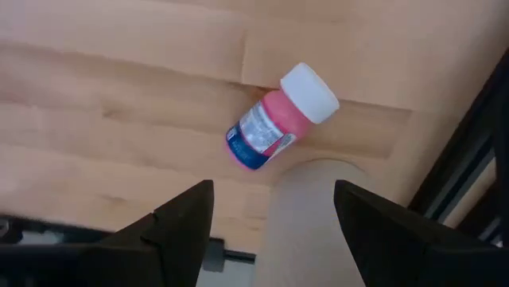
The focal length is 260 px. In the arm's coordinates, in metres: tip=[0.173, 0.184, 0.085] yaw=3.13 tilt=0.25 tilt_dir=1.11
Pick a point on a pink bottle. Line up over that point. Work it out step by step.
Pink bottle: at (278, 119)
Spot straight below the gripper: (280, 119)
Error right in the picture: about -0.001 m
Error up in the picture: about 0.000 m
Picture right, in the arm's axes = (cos(yaw), sin(yaw)) = (cos(3.13), sin(3.13)) = (-1.000, 0.012)
Picture up, in the arm's axes = (-sin(yaw), cos(yaw)) = (-0.012, -1.000)
Move = error right * picture right + error up * picture up = -0.001 * (-1.000, 0.012) + 0.000 * (-0.012, -1.000) = (0.001, 0.000) m
Goal = tip + move = (0.173, 0.184) + (0.001, 0.000) = (0.174, 0.184) m
Length of the move = sqrt(0.001^2 + 0.000^2) = 0.001 m
Lined up already (within 0.02 m)? 0.001 < 0.02, so yes
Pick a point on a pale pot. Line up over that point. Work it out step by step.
Pale pot: at (310, 215)
Spot straight below the gripper: (280, 119)
Error right in the picture: about 0.023 m
Error up in the picture: about -0.052 m
Picture right, in the arm's axes = (cos(yaw), sin(yaw)) = (cos(3.13), sin(3.13)) = (-1.000, 0.012)
Picture up, in the arm's axes = (-sin(yaw), cos(yaw)) = (-0.012, -1.000)
Move = error right * picture right + error up * picture up = 0.023 * (-1.000, 0.012) + (-0.052) * (-0.012, -1.000) = (-0.022, 0.052) m
Goal = tip + move = (0.173, 0.184) + (-0.022, 0.052) = (0.151, 0.236) m
Length of the move = sqrt((-0.022)^2 + 0.052^2) = 0.056 m
Lined up already (within 0.02 m)? 0.056 >= 0.02, so no
